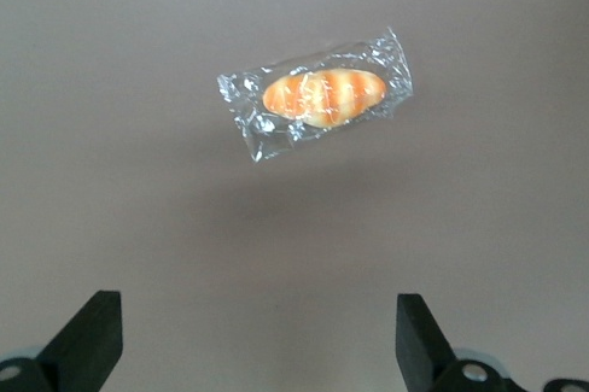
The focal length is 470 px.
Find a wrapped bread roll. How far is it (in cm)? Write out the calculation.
Position in the image: (319, 97)
Endpoints: (234, 119), (406, 68)
Size in pixels = sqrt((406 - 234)**2 + (119 - 68)**2) = 179 px
Real size ~ 20.0 cm
Distance from the camera = focal length * real size / size in pixels = 470 * 20.0 / 179 = 52.5 cm
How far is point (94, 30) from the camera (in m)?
0.505
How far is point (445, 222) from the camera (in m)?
0.558
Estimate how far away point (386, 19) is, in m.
0.511
